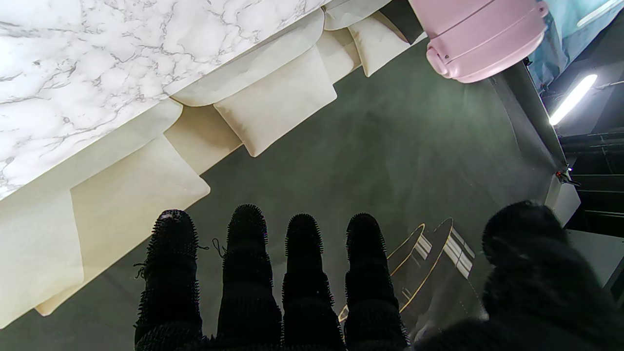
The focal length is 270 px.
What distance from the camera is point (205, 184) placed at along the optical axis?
1.843 ft

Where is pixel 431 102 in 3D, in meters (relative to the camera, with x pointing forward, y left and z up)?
(0.902, -0.428, 0.261)

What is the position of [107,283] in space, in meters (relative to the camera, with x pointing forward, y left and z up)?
(0.458, 0.344, -0.182)

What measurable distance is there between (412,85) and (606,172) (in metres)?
2.787

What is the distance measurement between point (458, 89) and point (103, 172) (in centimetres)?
108.8

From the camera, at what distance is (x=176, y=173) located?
0.538 meters

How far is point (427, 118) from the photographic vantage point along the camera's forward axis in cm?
88.7

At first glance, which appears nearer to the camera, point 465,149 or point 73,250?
point 73,250

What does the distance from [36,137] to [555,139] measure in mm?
1730

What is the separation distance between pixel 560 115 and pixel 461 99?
2930 millimetres

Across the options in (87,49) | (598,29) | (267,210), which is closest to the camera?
(87,49)

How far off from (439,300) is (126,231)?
0.802m

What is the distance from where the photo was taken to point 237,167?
0.602 m

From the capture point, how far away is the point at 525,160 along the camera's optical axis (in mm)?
1080

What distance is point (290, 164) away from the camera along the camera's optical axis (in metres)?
0.674

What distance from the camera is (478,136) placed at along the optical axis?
974 mm

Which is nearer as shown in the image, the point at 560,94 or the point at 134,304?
the point at 134,304

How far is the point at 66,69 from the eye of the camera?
21.4cm

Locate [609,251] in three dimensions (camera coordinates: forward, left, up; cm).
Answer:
(181.3, -212.7, -50.8)

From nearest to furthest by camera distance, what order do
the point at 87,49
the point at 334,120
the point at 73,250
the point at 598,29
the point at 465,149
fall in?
1. the point at 87,49
2. the point at 73,250
3. the point at 334,120
4. the point at 465,149
5. the point at 598,29

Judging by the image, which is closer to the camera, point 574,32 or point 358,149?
point 358,149

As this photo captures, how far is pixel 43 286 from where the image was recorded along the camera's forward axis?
0.410m

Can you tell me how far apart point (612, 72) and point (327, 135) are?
4.148m
